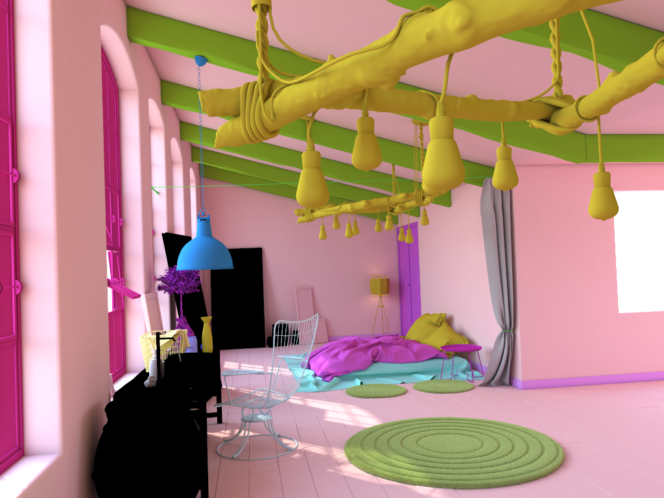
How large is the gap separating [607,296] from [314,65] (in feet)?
16.4

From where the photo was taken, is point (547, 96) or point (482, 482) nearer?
point (547, 96)

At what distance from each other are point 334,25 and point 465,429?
12.7 ft

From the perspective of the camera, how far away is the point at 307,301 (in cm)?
1303

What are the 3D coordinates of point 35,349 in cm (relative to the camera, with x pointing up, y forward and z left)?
(-51, 313, 161)

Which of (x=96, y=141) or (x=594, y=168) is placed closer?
(x=96, y=141)

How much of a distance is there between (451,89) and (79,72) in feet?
10.9

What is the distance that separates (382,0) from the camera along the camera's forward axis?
13.7 ft

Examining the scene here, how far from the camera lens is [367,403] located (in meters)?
7.01

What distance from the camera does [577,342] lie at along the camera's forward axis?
24.9 feet

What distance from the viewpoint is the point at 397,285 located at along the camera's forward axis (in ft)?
44.1

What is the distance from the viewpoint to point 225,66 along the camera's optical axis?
5.48 metres

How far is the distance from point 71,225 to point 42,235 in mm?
273

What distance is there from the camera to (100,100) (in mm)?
4202

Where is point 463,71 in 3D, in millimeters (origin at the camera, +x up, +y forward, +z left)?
(1615, 5029, -1154)

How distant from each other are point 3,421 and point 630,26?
14.3 feet

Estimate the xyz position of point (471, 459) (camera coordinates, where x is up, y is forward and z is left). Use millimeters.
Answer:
(-1672, 4717, -1141)

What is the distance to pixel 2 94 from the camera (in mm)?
3022

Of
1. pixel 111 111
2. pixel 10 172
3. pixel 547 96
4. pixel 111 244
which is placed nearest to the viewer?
pixel 547 96

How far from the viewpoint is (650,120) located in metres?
5.36

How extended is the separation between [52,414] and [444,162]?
276cm

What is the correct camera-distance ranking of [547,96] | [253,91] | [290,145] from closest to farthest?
[253,91]
[547,96]
[290,145]
